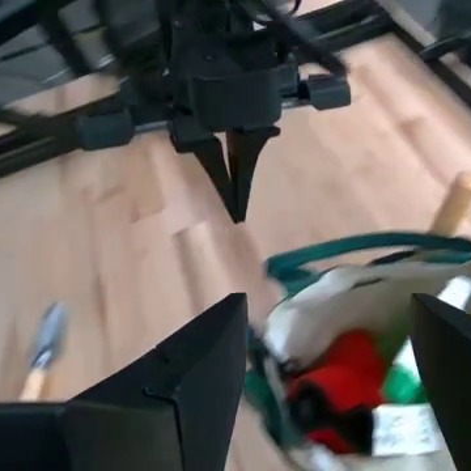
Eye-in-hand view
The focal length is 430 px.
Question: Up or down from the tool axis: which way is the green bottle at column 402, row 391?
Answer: Shift down.

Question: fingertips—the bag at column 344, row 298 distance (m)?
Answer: 0.189 metres, roughly.

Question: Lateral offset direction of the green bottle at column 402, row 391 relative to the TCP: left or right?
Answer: Right!

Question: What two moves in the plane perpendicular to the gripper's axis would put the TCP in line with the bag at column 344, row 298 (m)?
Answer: The gripper should go 0.023 metres right and 0.089 metres down.

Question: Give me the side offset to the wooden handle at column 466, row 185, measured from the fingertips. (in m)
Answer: From here, 0.098 metres right.

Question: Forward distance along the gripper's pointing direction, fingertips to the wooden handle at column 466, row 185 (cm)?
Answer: Approx. 16.9 centimetres.

